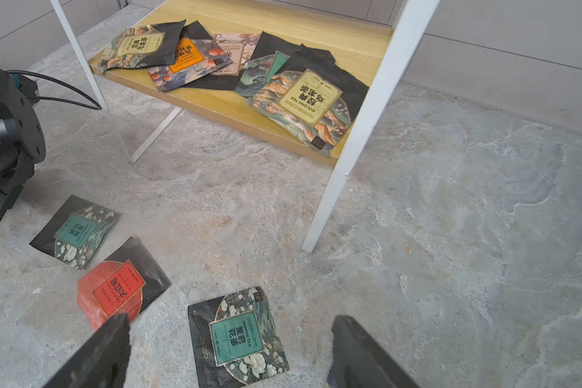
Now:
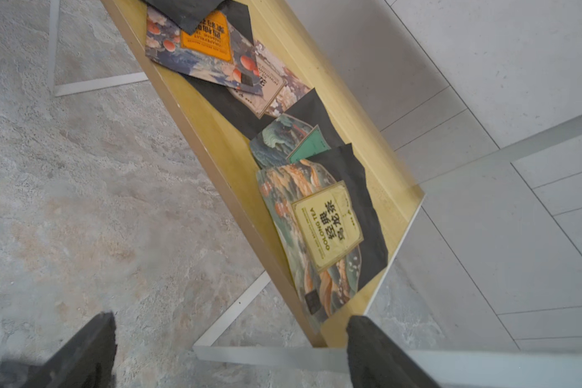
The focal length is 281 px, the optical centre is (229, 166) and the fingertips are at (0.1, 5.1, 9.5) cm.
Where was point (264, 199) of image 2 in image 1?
[258, 111]
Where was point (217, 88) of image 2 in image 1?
[204, 78]
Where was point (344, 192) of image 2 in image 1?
[311, 74]
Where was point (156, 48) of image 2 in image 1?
[162, 84]
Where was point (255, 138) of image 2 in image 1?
[238, 86]
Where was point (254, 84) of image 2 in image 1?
[224, 60]
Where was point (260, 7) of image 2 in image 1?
[208, 12]
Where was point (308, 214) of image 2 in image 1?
[291, 101]
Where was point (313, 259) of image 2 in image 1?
[306, 122]
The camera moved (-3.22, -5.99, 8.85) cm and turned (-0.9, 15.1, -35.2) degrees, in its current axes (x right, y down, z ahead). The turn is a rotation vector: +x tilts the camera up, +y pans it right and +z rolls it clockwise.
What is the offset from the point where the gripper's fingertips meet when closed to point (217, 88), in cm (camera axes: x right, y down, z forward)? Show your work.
In image 1: (204, 78)
Lens distortion: small
Without the rotation = (204, 78) rotated by (0.9, -15.1, 35.2) degrees = (191, 50)
Parallax in y = 50 − 88 = -38 px
Pixels from centre = 50 − 166 = -116 px
Depth = (focal length × move down − pixels from centre × move ahead) / parallax = (281 × (-5.99) − (-116) × 8.85) / (-38) = (-1683.19 − (-1026.6)) / (-38) = -656.59 / (-38) = 17.3 cm
Right of the camera ≈ -0.7 cm
Down from the camera ≈ -4.5 cm
From the fingertips = (right, down, depth) − fingertips = (-0.7, -4.5, 17.3) − (0.1, 5.1, 9.5) = (-0.8, -9.6, 7.8) cm
Between the fingers? no
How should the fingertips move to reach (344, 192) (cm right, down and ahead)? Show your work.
In image 1: (311, 74)
Lens distortion: small, but non-square pixels can throw off triangulation
Depth by eye ≈ 18.2 cm
Right of the camera ≈ 7.5 cm
Down from the camera ≈ 1.5 cm
From the fingertips = (right, down, depth) − fingertips = (7.5, 1.5, 18.2) − (0.1, 5.1, 9.5) = (7.4, -3.6, 8.7) cm
Between the fingers? no
